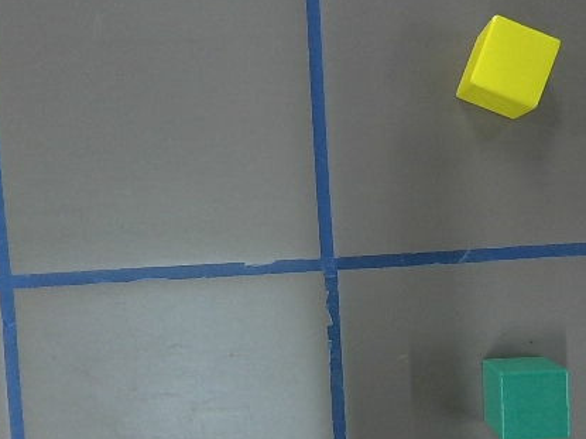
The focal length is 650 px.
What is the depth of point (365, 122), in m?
0.488
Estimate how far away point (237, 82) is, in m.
0.482
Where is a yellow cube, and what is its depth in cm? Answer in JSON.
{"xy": [511, 61], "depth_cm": 44.2}
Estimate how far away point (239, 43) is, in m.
0.481
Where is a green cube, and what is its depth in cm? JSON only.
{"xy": [527, 388], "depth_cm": 45.5}
